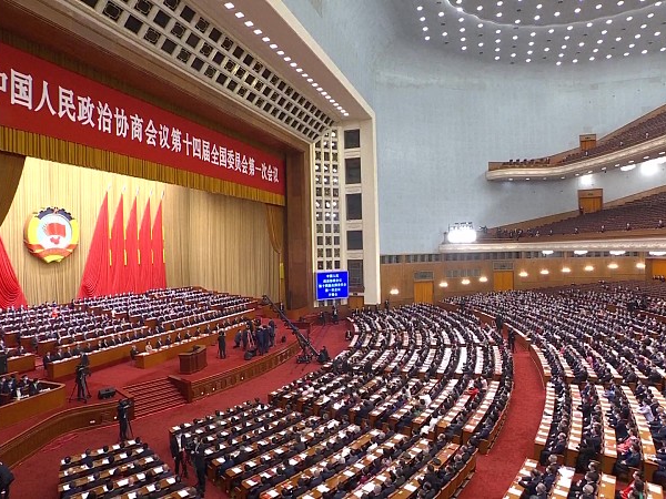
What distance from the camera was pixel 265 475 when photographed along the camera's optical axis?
6.48m

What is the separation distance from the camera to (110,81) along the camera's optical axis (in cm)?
1215

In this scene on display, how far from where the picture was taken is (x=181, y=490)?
20.3 feet

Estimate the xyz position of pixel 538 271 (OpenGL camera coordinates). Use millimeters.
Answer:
(12468, -1309, -28735)

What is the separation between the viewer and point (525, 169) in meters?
27.4

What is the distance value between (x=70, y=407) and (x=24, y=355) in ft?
9.46

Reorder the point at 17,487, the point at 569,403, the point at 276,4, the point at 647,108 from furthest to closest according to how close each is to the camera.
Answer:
1. the point at 647,108
2. the point at 276,4
3. the point at 569,403
4. the point at 17,487

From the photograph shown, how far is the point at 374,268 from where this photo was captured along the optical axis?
23.4 meters

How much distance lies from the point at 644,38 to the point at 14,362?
3097 centimetres

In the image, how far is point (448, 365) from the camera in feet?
39.4

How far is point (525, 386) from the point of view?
37.2ft

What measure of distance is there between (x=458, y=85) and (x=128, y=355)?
935 inches

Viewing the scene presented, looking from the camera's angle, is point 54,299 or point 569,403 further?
point 54,299

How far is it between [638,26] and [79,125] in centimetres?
2598

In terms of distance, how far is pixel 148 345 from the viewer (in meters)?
13.0

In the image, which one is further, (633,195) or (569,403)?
(633,195)

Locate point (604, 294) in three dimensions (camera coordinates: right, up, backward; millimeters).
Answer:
(12652, -2094, -22075)

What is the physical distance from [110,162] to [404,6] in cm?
1638

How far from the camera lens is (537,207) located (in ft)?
97.9

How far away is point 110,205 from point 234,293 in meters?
7.25

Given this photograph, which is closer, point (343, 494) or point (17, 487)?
point (343, 494)

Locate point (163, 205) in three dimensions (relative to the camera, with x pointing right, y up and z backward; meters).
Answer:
(-8.32, 2.16, -23.67)

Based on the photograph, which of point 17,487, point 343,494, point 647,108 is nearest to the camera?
point 343,494
